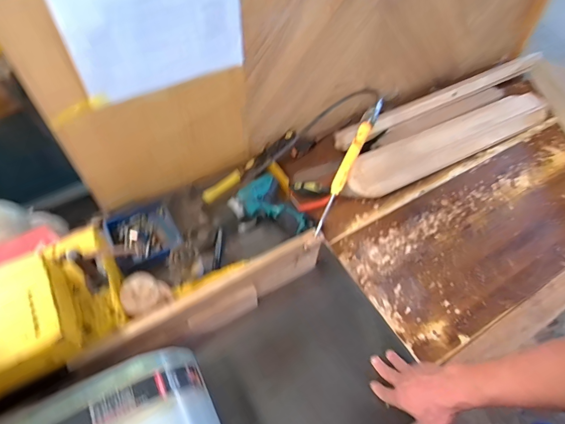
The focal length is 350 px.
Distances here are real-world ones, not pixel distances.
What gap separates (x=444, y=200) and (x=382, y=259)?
27.0cm

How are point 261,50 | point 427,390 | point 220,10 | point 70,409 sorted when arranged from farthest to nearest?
point 261,50, point 220,10, point 427,390, point 70,409

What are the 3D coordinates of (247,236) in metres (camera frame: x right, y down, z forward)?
(-0.081, 0.058, 0.819)

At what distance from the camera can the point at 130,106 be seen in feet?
2.123

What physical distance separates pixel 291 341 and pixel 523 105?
1179 mm

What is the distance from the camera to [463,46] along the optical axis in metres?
1.178

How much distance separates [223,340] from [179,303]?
0.405ft

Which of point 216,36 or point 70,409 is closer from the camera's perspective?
point 70,409

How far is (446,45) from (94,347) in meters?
1.225

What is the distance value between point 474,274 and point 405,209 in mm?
211

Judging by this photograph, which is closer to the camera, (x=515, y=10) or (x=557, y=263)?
(x=557, y=263)

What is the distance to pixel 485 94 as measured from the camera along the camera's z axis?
1208 millimetres

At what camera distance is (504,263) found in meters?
0.868

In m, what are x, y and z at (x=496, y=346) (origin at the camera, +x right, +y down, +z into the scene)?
(0.427, 0.270, 0.725)

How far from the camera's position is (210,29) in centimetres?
62.9

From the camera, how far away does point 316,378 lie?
0.643m

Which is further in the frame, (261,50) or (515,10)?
(515,10)

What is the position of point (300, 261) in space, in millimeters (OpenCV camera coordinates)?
(35, 101, 723)

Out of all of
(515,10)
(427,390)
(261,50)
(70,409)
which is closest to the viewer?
(70,409)

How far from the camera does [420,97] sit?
116.7 cm

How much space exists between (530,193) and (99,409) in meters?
1.103

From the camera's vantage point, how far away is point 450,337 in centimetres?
72.5

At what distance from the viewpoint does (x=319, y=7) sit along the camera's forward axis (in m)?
0.764
